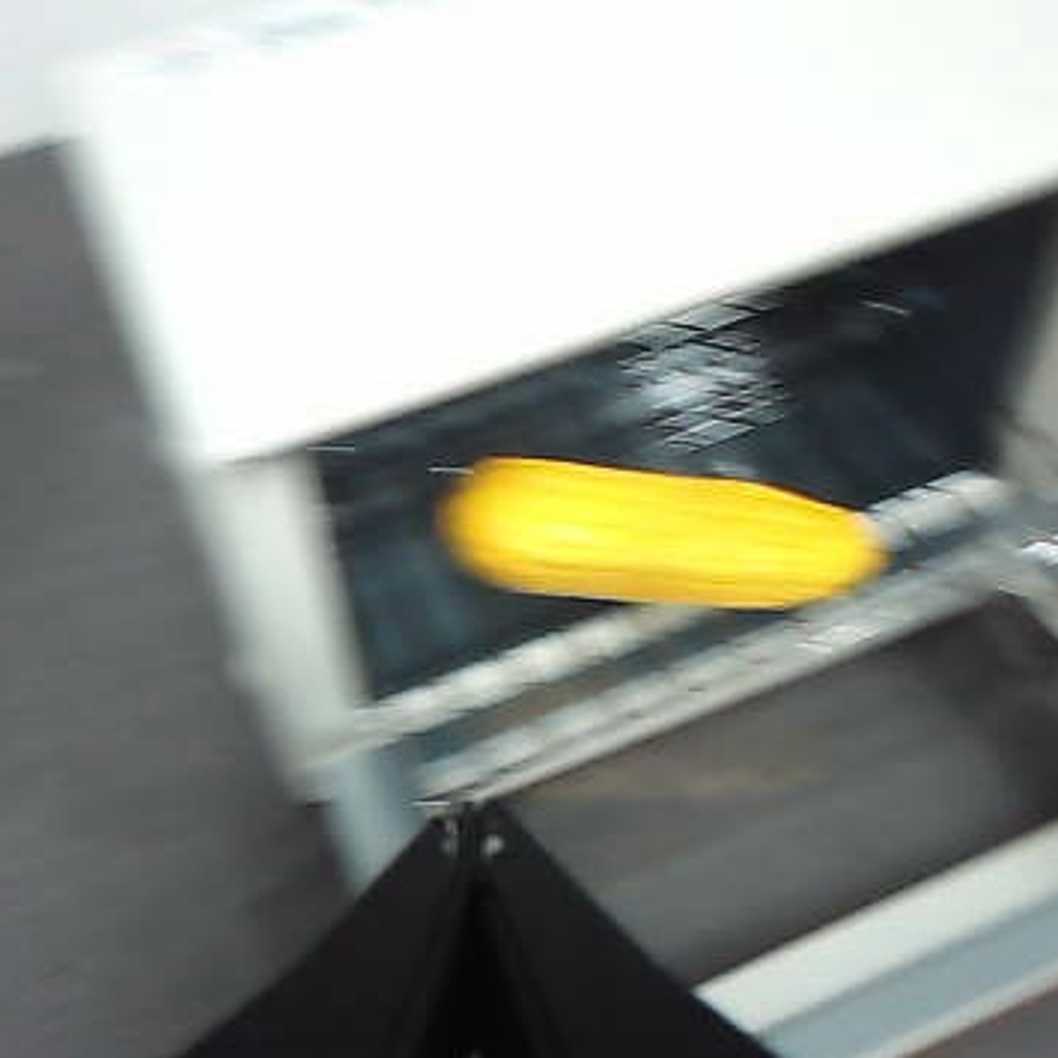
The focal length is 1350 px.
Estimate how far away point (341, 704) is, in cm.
42.9
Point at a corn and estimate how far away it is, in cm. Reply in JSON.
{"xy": [564, 529], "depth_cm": 41.3}
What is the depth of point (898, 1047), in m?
0.382
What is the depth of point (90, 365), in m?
0.662
